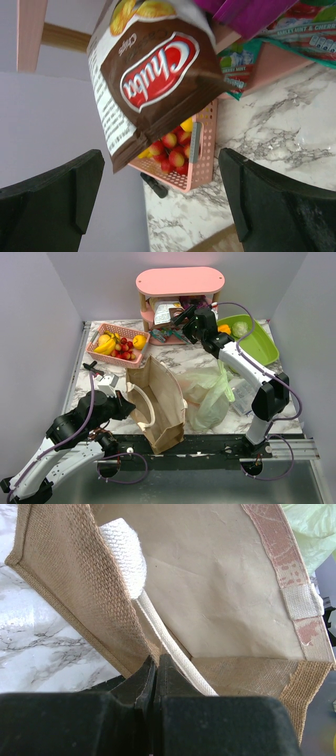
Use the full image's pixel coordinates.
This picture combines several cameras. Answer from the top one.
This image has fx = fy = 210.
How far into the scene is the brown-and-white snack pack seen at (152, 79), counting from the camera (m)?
0.131
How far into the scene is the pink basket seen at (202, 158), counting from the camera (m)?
0.432
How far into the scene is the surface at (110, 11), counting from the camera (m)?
0.176
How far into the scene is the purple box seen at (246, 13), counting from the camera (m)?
0.148
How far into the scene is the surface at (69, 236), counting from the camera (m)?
0.099
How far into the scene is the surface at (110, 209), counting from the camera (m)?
0.686
